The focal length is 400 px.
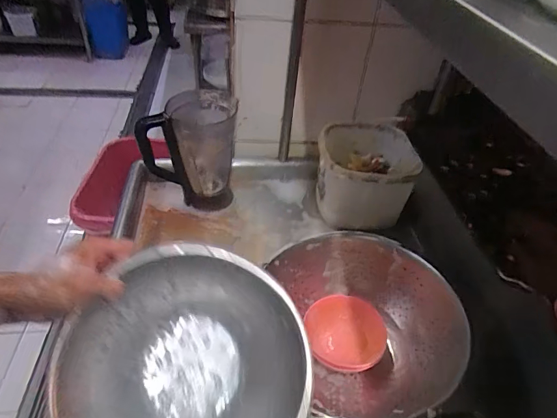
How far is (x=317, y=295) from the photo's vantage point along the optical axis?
0.750m

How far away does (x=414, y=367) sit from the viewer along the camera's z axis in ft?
2.133

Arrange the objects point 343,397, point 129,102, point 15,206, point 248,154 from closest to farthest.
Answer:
point 343,397, point 248,154, point 15,206, point 129,102

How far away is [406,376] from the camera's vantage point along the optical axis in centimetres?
64.8

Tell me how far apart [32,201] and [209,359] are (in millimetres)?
2185

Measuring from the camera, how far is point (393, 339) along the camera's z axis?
2.322 ft

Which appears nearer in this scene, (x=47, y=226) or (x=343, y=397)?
(x=343, y=397)

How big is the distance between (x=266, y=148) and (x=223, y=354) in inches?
25.97

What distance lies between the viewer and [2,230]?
7.087 ft

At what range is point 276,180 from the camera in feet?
3.462

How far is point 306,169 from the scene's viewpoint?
1040 mm

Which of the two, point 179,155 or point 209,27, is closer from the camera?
point 179,155

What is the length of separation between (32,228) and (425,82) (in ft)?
7.048

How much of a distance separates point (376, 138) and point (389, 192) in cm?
18.2

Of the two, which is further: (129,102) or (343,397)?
(129,102)

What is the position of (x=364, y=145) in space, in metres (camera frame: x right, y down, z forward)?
(0.215, -0.159, 1.009)

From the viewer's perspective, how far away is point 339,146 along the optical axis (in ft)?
3.336

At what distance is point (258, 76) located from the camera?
97.8 cm

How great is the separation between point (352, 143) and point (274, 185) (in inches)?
8.88

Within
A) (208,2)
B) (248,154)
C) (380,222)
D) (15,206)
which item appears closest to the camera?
(380,222)

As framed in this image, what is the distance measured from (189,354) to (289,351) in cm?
12.9

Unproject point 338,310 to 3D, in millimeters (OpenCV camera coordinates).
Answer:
(108, 185, 735)

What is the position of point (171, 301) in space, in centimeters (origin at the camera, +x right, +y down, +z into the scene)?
(-13.3, 11.5, 50.1)
